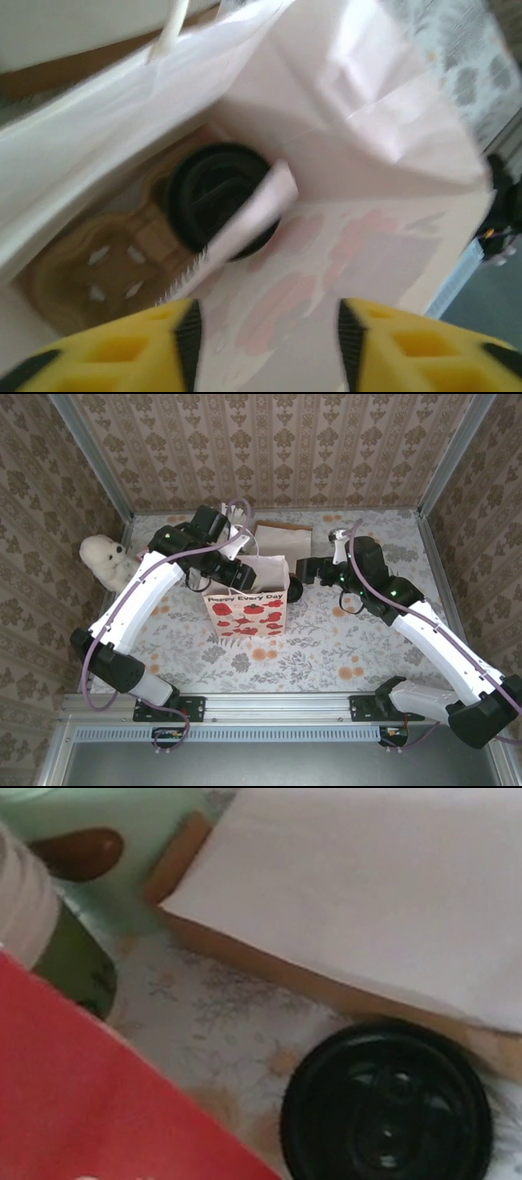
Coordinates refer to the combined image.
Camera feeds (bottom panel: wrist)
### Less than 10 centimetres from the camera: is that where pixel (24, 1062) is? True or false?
false

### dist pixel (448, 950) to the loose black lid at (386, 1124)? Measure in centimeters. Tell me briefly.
~8.2 centimetres

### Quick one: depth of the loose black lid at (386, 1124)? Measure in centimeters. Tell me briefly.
35.8 centimetres or so.

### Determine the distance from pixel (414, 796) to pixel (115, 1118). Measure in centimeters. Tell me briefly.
About 26.7 centimetres apart.

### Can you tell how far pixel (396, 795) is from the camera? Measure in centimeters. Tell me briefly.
Its depth is about 40.7 centimetres.

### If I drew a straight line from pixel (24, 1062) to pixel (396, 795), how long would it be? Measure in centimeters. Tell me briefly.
Somewhere around 29.5 centimetres.

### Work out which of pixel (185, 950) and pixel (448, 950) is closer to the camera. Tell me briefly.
Looks like pixel (448, 950).

